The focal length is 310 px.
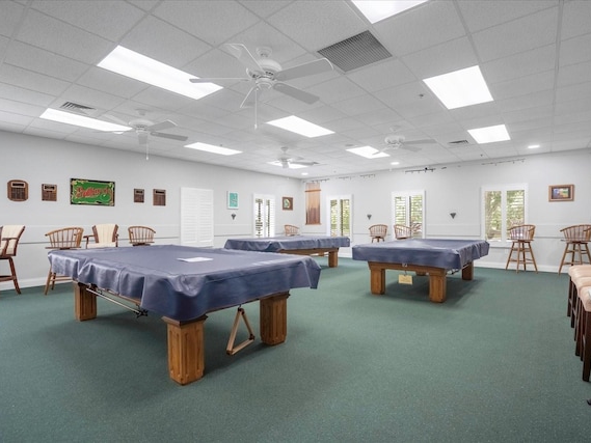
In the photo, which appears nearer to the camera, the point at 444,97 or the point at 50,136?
the point at 444,97

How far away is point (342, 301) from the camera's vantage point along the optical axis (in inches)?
192

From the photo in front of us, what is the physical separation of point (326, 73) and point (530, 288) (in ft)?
17.4

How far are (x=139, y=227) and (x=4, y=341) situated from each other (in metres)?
4.32

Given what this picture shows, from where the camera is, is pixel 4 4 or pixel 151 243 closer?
pixel 4 4

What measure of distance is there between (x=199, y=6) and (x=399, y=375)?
11.1ft

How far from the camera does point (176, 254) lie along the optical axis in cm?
380

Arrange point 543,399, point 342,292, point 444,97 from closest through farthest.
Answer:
point 543,399 → point 444,97 → point 342,292

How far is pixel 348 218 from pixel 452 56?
27.6 feet

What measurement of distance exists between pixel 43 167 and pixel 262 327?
6231 mm

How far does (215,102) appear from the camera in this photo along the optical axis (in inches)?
181

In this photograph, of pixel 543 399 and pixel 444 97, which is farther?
pixel 444 97

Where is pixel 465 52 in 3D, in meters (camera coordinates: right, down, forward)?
(1.75, -1.74, 3.23)

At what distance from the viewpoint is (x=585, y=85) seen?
4.01 meters

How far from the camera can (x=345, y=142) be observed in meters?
6.98

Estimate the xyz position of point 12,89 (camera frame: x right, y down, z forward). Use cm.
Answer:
(-373, -174, 417)

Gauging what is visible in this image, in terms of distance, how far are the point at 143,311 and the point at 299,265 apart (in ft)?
6.12

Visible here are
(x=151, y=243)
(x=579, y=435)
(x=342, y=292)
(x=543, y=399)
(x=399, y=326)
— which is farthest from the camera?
(x=151, y=243)

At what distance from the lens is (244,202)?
34.5 ft

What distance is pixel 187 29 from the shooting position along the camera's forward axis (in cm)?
288

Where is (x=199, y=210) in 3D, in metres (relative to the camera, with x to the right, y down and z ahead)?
(-2.78, -0.33, 9.17)

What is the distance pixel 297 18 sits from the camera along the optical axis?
271cm

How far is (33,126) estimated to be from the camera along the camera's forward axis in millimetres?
5731
